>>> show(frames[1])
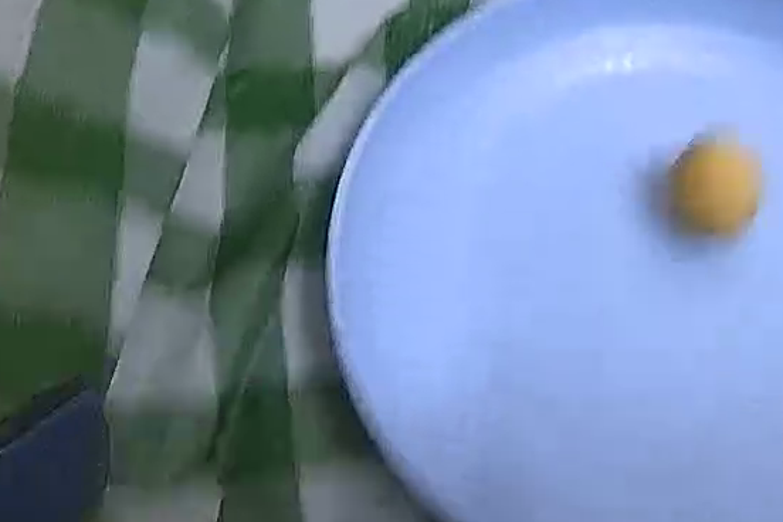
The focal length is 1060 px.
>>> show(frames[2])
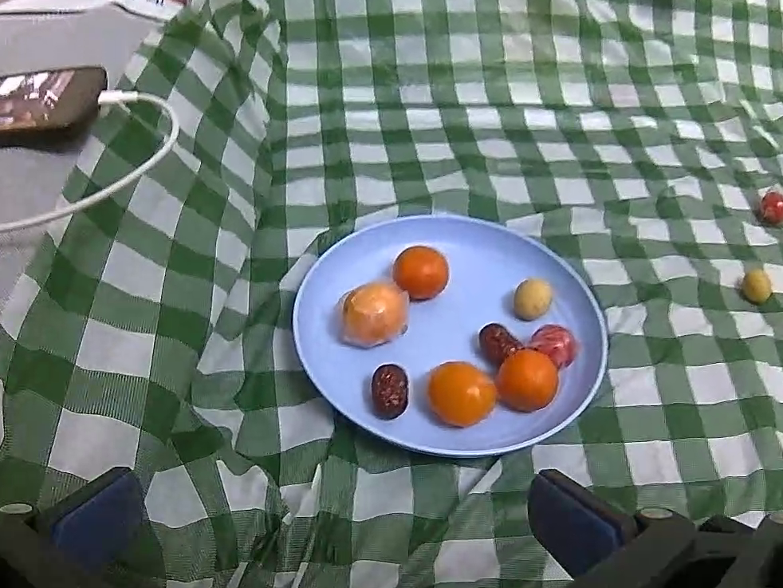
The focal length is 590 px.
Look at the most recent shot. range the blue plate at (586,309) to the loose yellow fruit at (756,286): 17.5 cm
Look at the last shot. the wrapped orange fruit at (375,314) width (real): 4.1 cm
